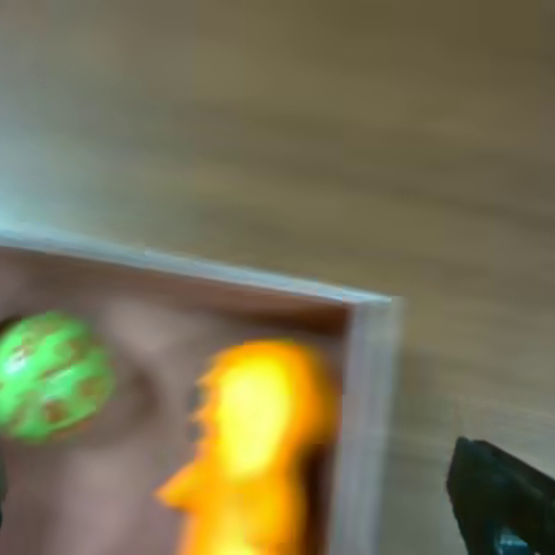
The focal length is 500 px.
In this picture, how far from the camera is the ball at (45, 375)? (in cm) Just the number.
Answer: 24.0
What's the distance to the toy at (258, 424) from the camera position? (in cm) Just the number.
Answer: 22.9
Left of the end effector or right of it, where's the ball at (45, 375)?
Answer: left
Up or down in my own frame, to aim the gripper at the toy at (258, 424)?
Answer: down
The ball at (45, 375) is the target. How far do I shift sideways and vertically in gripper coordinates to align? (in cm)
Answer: left by 9.4, down by 7.2
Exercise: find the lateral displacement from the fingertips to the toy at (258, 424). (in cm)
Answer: right by 0.8
